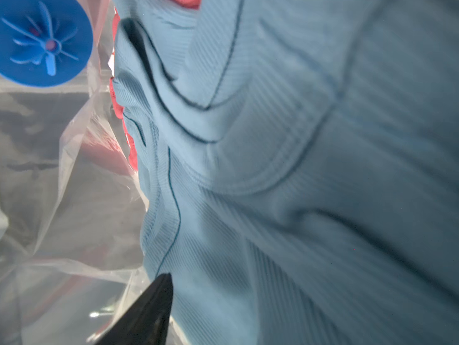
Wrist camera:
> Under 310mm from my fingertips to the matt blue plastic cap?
yes
